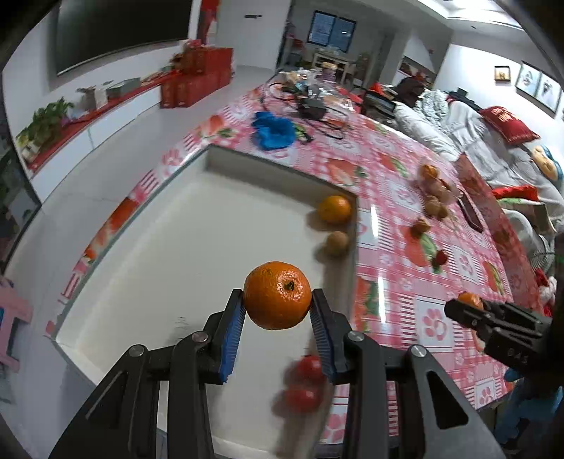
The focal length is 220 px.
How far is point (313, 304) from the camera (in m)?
0.104
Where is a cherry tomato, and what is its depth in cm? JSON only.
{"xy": [300, 399], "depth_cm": 12.3}
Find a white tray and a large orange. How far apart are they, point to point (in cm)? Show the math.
White tray: at (232, 212), depth ≈ 23.7 cm
Large orange: at (277, 292), depth ≈ 10.1 cm
Difference across the image ≈ 7.5 cm
Depth difference = 23.7 - 10.1 = 13.6 cm
Total distance = √(difference across the image² + depth difference²) = √(7.5² + 13.6²) = 15.5 cm
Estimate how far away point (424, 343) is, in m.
0.180
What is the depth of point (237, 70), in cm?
302.8
